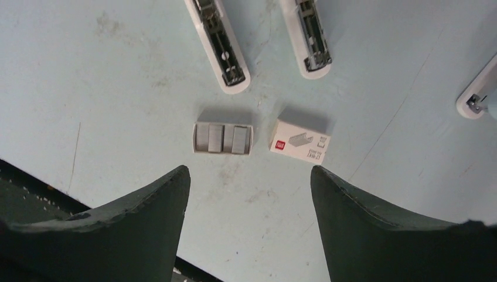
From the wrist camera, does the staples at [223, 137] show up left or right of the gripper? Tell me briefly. Left for the staples at [223, 137].
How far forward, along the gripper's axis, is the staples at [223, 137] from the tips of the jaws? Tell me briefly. 78 mm along the approach axis.
